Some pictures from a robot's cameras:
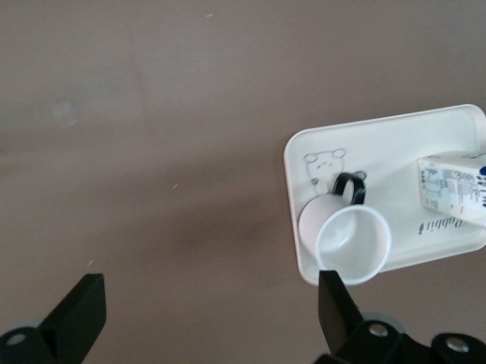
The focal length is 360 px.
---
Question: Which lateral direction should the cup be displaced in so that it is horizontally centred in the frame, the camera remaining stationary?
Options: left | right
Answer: left

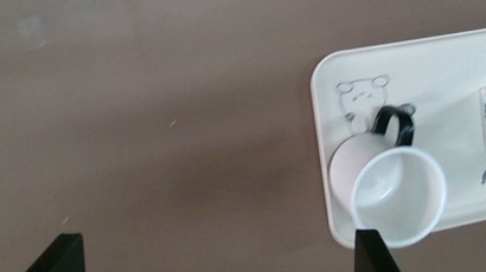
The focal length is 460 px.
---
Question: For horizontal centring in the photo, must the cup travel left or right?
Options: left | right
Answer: left

